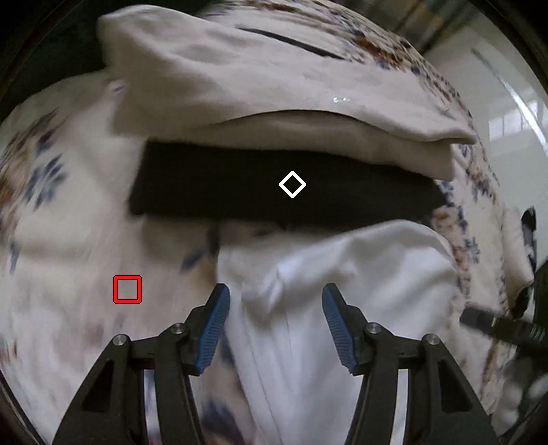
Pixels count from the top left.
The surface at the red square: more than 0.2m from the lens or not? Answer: no
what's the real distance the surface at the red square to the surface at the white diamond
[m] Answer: 0.152m
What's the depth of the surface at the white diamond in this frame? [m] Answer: 0.152m
